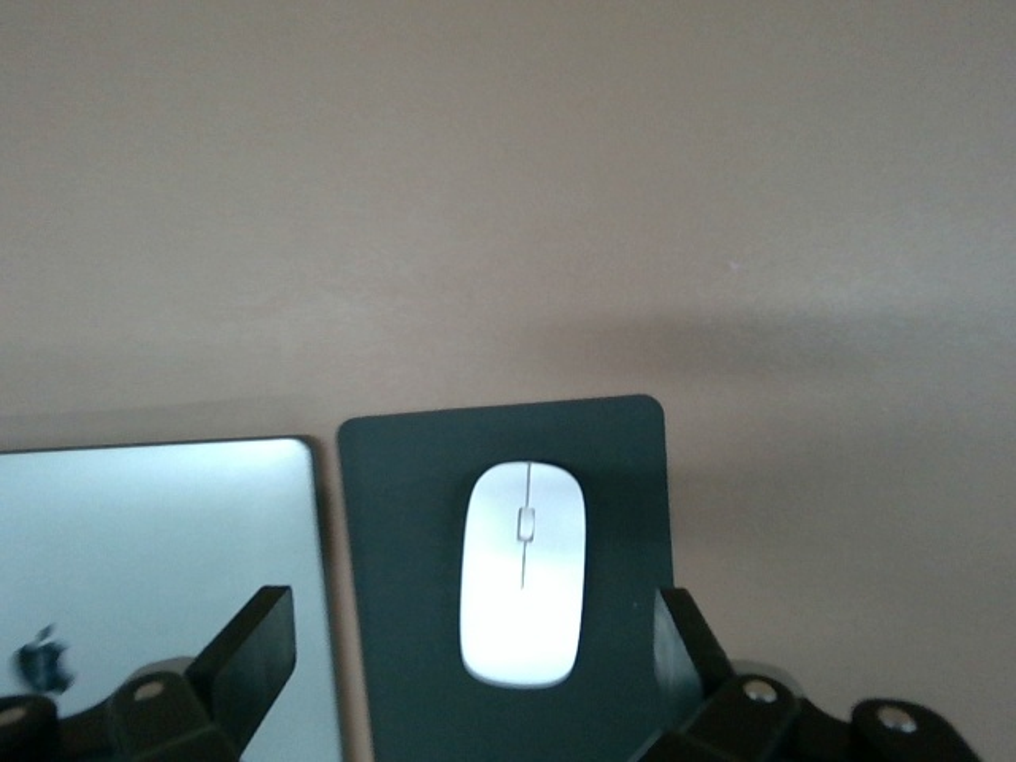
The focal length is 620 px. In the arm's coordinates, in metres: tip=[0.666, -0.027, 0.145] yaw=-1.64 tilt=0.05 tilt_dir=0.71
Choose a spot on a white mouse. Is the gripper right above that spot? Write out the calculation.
White mouse: pixel (524, 554)
Where the gripper would land: (501, 503)
Gap right in the picture ≈ 0.011 m
Gap up in the picture ≈ -0.024 m
Picture right, in the arm's axes = (cos(yaw), sin(yaw)) = (cos(-1.64), sin(-1.64)) = (-0.069, -0.998)
Picture up, in the arm's axes = (-sin(yaw), cos(yaw)) = (0.998, -0.069)
Move = gap right × picture right + gap up × picture up = 0.011 × (-0.069, -0.998) + (-0.024) × (0.998, -0.069) = (-0.025, -0.009) m
Goal = tip + move = (0.666, -0.027) + (-0.025, -0.009) = (0.641, -0.036) m
Distance to move = √((-0.025)² + (-0.009)²) = 0.027 m
Lined up (within 0.02 m)? 0.027 ≥ 0.02, so no
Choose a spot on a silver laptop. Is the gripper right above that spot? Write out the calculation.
Silver laptop: pixel (157, 554)
Where the gripper would land: (501, 503)
Gap right in the picture ≈ -0.175 m
Gap up in the picture ≈ -0.026 m
Picture right, in the arm's axes = (cos(yaw), sin(yaw)) = (cos(-1.64), sin(-1.64)) = (-0.069, -0.998)
Picture up, in the arm's axes = (-sin(yaw), cos(yaw)) = (0.998, -0.069)
Move = gap right × picture right + gap up × picture up = -0.175 × (-0.069, -0.998) + (-0.026) × (0.998, -0.069) = (-0.014, 0.176) m
Goal = tip + move = (0.666, -0.027) + (-0.014, 0.176) = (0.652, 0.149) m
Distance to move = √((-0.014)² + 0.176²) = 0.177 m
Lined up (within 0.02 m)? 0.177 ≥ 0.02, so no
